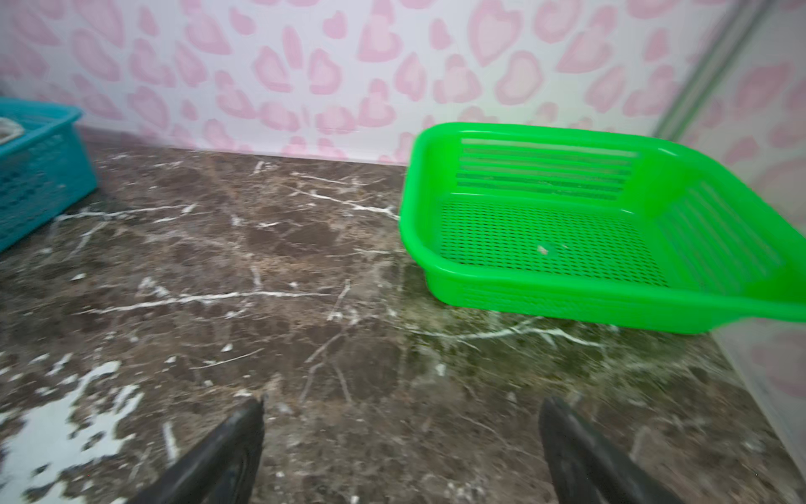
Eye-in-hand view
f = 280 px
The gap from the gripper tips to the green basket at (592, 226) is around 42.1 cm.
